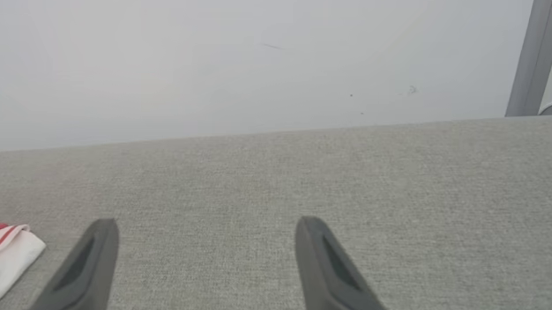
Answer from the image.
(1) How far into the scene is point [200, 25], counting from the camera in mm? Just the number.
Solution: 450
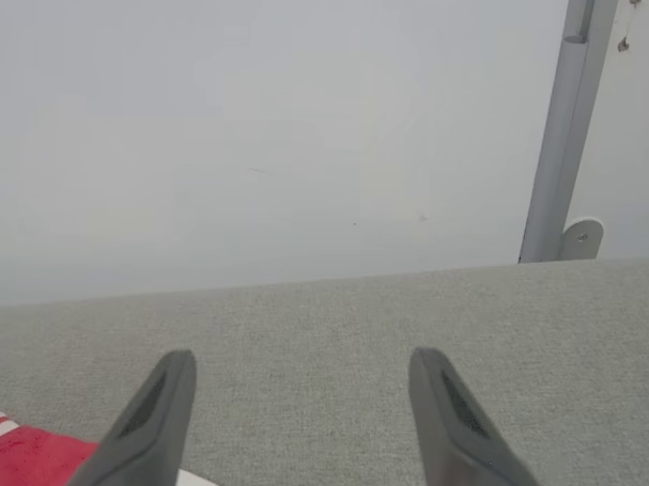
(2) How far into the scene is the pale wall at [34, 104], counting from the camera in mm? Just the number.
Solution: 422
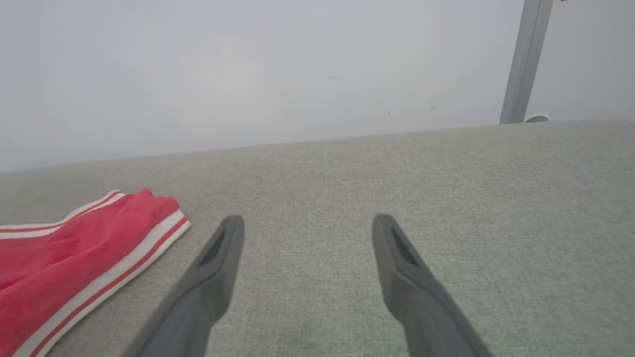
(3) How far into the scene is point [313, 112], counting from the camera in mm? Just the number.
Solution: 484
